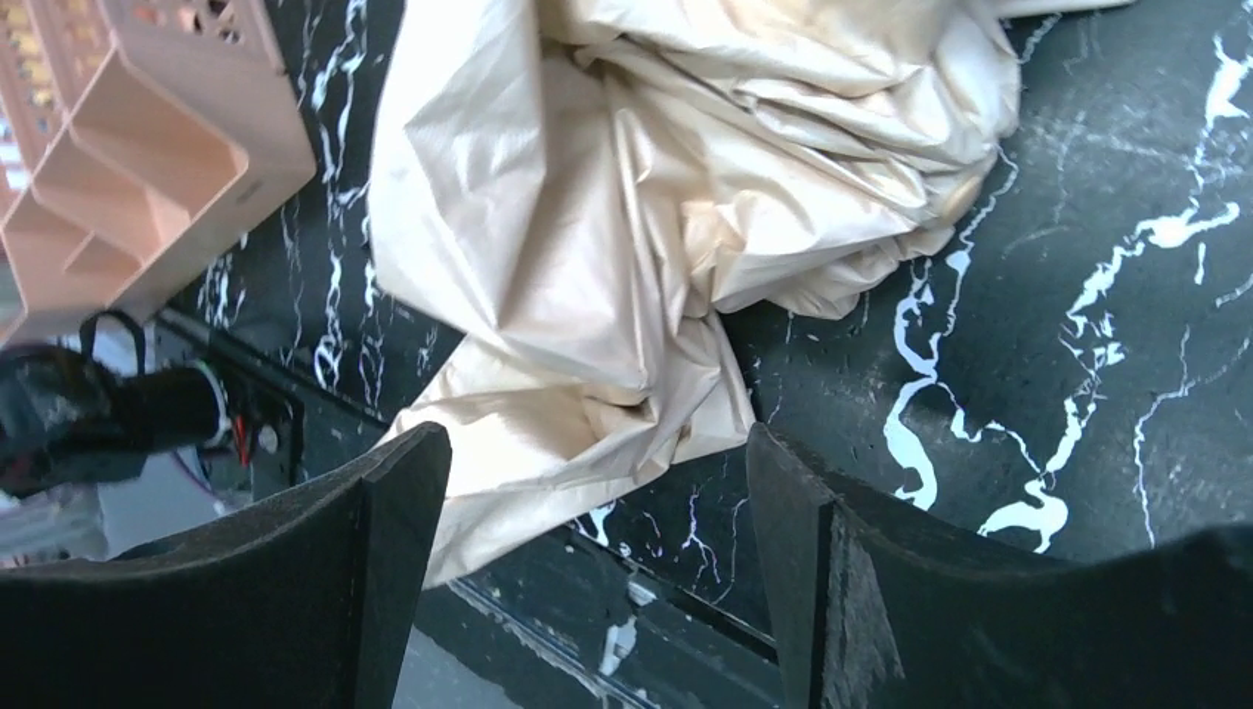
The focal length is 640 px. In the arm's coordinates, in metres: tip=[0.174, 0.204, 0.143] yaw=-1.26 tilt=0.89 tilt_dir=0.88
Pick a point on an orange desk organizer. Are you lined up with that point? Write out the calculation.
Orange desk organizer: at (154, 141)
Where the gripper would land if lowered vertically: (783, 362)
Gap right in the picture: about -0.365 m
Gap up in the picture: about 0.111 m
Picture right, in the arm's axes = (cos(yaw), sin(yaw)) = (cos(-1.26), sin(-1.26)) = (0.306, -0.952)
Picture up, in the arm's axes = (-sin(yaw), cos(yaw)) = (0.952, 0.306)
Move = gap right * picture right + gap up * picture up = -0.365 * (0.306, -0.952) + 0.111 * (0.952, 0.306) = (-0.006, 0.381) m
Target = tip + move = (0.174, 0.204) + (-0.006, 0.381) = (0.168, 0.585) m
Length of the move = sqrt((-0.006)^2 + 0.381^2) = 0.381 m
Lined up (within 0.02 m)? 0.381 >= 0.02, so no
